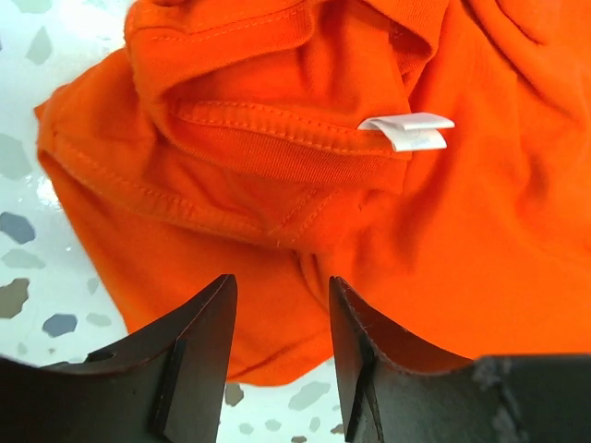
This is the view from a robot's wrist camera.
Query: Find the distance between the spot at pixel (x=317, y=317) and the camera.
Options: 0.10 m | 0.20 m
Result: 0.20 m
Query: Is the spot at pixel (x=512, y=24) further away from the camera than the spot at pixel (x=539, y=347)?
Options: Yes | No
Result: No
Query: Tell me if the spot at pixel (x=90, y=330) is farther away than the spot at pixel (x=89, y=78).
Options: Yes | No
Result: Yes
